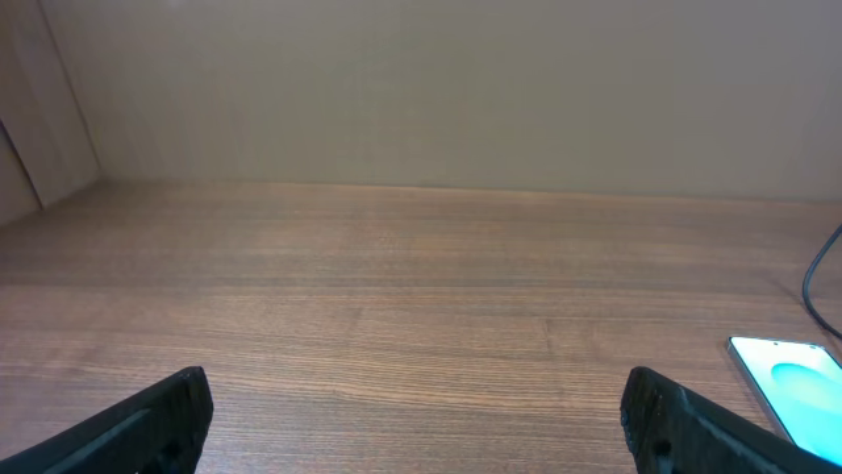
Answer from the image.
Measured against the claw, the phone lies right.
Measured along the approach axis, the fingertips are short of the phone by 7 inches.
